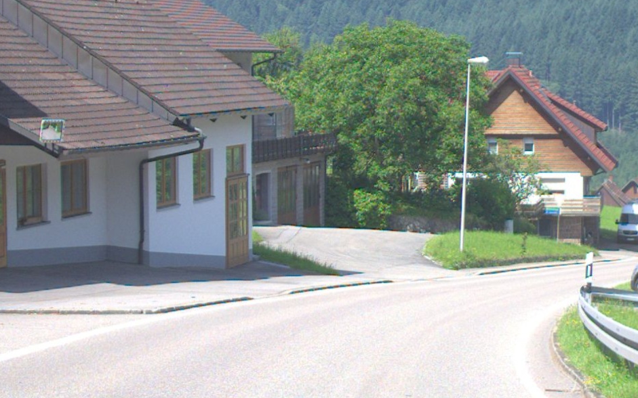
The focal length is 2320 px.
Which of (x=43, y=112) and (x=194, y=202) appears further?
(x=194, y=202)

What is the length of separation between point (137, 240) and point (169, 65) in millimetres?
5185

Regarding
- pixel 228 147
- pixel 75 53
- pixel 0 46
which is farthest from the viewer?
pixel 228 147

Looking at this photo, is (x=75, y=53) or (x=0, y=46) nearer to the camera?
(x=0, y=46)

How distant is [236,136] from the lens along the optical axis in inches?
2824

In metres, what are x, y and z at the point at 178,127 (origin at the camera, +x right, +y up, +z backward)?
(-3.68, 1.86, -60.86)

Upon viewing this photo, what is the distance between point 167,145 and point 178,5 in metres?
13.5

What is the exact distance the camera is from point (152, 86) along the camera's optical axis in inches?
2505

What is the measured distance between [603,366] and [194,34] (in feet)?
158

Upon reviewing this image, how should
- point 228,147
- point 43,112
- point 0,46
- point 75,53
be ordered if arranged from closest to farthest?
1. point 43,112
2. point 0,46
3. point 75,53
4. point 228,147

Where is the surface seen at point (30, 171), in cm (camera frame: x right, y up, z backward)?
(-707, 66, -5703)

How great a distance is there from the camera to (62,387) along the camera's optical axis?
842 inches

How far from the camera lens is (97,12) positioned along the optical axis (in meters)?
66.7

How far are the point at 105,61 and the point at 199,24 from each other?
1345cm

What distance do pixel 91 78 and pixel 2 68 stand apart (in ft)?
18.8

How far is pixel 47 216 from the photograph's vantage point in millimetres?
58575

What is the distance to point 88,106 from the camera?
188 feet

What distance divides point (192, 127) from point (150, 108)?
1.26 metres

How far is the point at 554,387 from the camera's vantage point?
24327 millimetres

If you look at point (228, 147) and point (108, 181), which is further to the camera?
point (228, 147)

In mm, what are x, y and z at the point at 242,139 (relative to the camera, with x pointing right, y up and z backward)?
(-2393, 1830, -72583)

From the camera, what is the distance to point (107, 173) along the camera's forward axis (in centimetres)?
6335

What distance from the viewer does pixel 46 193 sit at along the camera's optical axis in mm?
58687
